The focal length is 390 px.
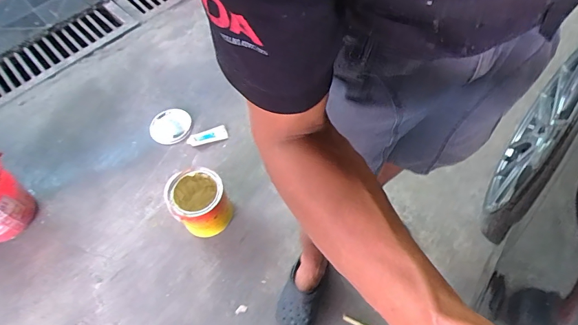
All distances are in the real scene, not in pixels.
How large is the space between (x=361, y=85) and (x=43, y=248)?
3.915 ft

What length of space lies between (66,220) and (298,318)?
84.7 centimetres

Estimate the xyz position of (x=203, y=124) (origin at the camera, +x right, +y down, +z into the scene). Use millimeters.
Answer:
(-326, -145, 1487)

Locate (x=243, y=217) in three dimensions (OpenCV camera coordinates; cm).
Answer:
(-14.6, 17.6, 124.5)

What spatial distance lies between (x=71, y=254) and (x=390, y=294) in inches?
47.69

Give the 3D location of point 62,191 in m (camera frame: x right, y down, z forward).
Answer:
(-0.788, 0.102, 1.364)

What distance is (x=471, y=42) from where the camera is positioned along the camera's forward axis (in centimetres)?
45.9

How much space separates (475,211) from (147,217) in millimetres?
1035

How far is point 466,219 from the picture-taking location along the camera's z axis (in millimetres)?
1199

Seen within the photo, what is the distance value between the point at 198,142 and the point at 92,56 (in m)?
0.906

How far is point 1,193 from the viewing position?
112.5 centimetres

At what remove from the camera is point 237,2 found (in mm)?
241

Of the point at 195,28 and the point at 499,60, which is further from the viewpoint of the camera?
the point at 195,28

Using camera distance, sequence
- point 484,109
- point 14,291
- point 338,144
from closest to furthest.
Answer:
point 338,144 → point 484,109 → point 14,291

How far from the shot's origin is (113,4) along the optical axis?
225.6 cm

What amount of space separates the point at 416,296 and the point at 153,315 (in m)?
1.021

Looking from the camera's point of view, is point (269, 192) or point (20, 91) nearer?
point (269, 192)

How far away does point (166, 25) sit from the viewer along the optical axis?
1902 millimetres

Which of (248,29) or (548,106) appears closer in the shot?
(248,29)

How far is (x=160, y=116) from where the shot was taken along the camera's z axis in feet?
4.863

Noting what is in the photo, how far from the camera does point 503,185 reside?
1056 millimetres

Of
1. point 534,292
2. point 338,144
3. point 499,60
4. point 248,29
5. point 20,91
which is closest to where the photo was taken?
point 248,29

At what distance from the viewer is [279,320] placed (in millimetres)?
1053
